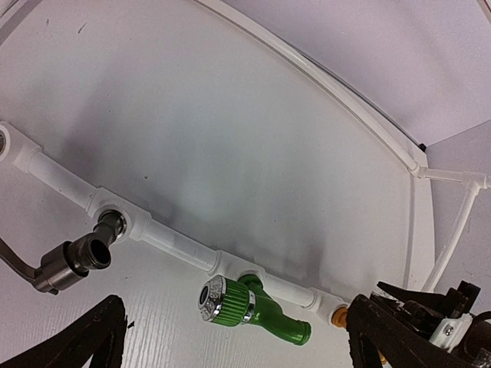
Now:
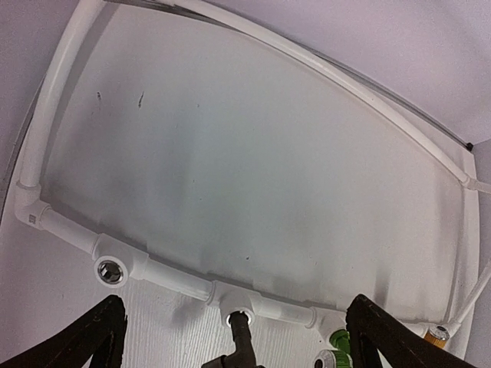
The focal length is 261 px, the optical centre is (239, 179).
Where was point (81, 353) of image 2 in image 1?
on the gripper
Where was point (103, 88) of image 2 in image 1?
[53, 15]
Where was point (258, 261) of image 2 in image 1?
[160, 183]
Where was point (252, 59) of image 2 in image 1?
[192, 14]
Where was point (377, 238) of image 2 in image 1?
[308, 195]
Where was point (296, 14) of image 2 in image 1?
out of view
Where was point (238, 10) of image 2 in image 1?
out of view
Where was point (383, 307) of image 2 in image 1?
[318, 278]
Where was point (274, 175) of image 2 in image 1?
[191, 104]
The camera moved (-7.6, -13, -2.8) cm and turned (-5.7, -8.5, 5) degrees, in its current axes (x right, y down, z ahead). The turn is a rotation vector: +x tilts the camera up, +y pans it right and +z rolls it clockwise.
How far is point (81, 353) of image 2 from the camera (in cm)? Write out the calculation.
In image 1: it moves with the camera, so can't triangulate
Depth ≈ 5.8 cm
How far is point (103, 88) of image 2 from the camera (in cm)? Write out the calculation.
In image 1: (53, 15)
Lens distortion: too large to triangulate
Depth ≈ 32.5 cm
